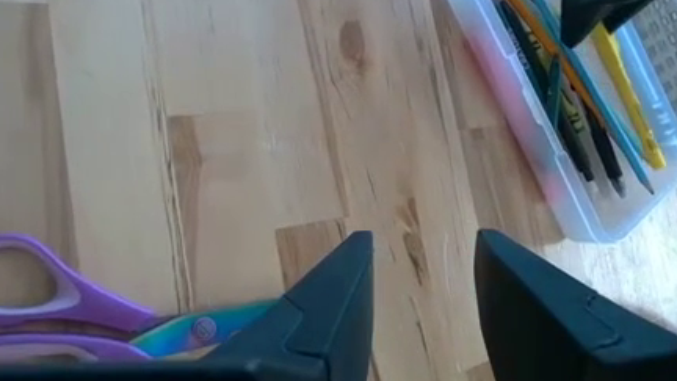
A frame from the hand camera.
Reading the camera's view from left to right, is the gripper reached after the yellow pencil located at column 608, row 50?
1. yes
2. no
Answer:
2
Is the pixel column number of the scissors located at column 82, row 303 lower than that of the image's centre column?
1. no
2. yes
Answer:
2
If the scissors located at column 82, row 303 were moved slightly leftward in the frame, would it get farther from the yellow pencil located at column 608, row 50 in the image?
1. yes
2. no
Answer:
1
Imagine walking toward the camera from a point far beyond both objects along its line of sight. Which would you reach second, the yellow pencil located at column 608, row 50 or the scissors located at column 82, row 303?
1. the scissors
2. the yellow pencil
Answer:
1
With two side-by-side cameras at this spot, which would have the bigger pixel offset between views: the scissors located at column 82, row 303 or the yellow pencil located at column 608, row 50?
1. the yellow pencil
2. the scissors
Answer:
2
